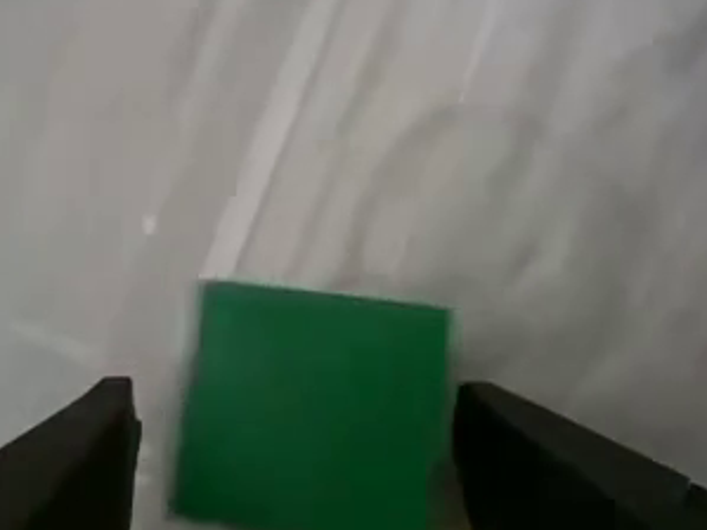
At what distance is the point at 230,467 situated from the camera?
0.089 meters

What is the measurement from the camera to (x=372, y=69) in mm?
128

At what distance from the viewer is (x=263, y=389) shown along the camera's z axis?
0.090 metres

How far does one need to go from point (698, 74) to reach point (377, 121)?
0.048m

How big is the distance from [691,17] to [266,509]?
0.097 metres

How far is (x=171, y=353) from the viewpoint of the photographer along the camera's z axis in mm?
122

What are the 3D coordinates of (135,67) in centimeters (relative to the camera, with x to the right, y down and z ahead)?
(-3.7, -3.4, 12.8)

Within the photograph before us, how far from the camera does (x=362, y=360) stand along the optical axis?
90 mm

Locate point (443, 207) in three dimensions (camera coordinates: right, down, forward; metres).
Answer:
(0.013, -0.009, 0.125)

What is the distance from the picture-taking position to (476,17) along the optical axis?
0.421 ft

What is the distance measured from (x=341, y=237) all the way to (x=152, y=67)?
4.4 cm

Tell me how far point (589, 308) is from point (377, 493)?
0.050 metres

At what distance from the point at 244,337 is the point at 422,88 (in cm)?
5.6

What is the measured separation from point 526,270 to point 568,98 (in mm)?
28

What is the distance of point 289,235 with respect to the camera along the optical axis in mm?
125

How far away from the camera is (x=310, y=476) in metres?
0.089

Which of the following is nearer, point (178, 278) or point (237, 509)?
point (237, 509)

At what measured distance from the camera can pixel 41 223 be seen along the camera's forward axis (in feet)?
0.411

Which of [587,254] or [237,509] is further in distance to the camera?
[587,254]

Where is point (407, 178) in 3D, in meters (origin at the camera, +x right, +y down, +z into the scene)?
(0.008, -0.014, 0.125)

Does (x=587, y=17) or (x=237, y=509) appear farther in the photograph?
(x=587, y=17)
